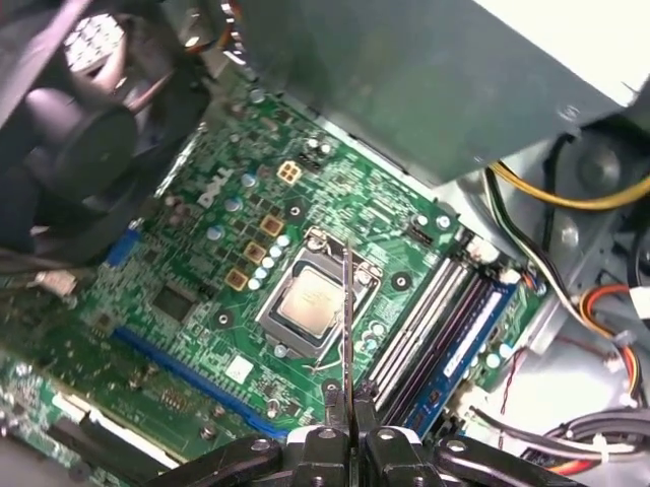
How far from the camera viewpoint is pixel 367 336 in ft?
0.78

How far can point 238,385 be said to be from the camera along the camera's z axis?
234 mm

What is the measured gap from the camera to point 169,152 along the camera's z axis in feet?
0.59

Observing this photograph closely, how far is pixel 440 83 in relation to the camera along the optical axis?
0.14 meters

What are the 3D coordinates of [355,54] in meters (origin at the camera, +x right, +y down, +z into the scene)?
(0.013, -0.075, 0.155)

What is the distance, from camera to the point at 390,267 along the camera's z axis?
239mm

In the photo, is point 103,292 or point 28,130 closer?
point 28,130

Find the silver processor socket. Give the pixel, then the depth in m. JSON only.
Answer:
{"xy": [309, 304], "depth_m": 0.230}

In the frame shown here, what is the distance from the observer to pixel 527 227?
0.830ft

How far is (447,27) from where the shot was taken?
4.40 inches

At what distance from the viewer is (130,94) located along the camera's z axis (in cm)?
13.8

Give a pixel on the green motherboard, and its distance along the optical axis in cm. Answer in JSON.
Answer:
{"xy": [203, 233], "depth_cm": 23.3}

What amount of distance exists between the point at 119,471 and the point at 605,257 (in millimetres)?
317

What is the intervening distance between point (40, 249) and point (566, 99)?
0.572ft

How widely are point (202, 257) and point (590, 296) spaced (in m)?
0.22

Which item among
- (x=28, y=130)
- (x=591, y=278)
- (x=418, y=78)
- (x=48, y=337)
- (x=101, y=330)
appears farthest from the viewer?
(x=591, y=278)

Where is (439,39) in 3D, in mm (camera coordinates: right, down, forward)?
(34, -62, 118)

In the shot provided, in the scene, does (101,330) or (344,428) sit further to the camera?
(101,330)

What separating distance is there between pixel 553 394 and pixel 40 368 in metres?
0.29
